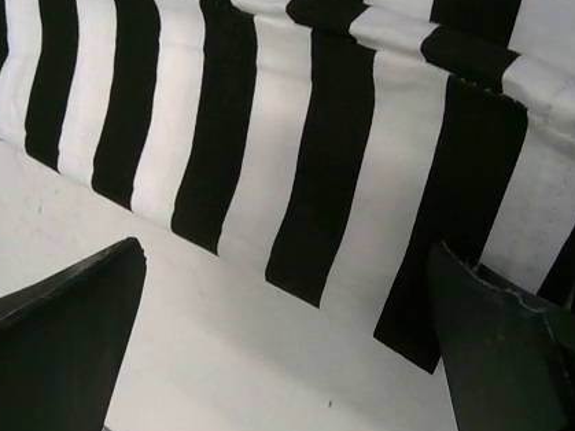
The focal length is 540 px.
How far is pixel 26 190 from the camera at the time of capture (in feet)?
0.810

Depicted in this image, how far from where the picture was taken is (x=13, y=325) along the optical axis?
0.088m

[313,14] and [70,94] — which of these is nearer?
[313,14]

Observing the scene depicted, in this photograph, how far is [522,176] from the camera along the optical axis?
12.7 cm

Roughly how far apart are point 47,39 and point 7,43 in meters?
0.025

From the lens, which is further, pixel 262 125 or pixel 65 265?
pixel 65 265

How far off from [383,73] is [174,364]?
155 millimetres

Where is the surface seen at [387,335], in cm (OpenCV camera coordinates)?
(3.1, 3.7, 16.5)

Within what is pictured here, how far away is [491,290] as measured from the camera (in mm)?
104

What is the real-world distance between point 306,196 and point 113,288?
63mm

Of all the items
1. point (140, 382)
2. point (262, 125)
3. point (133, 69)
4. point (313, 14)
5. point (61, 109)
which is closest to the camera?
point (313, 14)

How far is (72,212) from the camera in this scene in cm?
23.4

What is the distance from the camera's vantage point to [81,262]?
12.5 centimetres

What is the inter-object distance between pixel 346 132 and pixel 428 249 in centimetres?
4.0

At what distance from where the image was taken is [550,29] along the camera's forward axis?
0.378 feet

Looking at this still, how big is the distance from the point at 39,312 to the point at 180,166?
0.319 feet

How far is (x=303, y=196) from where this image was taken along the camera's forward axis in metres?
0.164

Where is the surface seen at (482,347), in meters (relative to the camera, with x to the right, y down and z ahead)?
(0.039, 0.026, 0.106)

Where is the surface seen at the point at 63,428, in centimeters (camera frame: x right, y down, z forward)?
(-4.3, 4.1, 10.6)

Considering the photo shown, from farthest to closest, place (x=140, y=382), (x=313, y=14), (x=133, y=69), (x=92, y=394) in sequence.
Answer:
1. (x=140, y=382)
2. (x=133, y=69)
3. (x=313, y=14)
4. (x=92, y=394)

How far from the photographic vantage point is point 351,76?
144 mm

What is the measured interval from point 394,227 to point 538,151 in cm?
4.4

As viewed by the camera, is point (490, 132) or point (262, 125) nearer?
point (490, 132)
